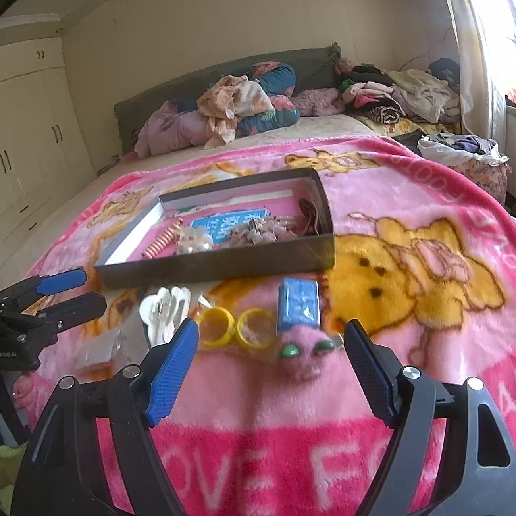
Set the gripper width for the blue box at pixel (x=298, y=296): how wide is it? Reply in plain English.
I'd put it at 0.031 m.

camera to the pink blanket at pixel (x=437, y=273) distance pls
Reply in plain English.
0.205 m or so.

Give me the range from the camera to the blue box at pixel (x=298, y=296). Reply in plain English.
The camera is 0.185 m from the blue box at pixel (x=298, y=296).

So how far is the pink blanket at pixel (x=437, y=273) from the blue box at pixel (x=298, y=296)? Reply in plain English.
They're about 0.149 m apart.

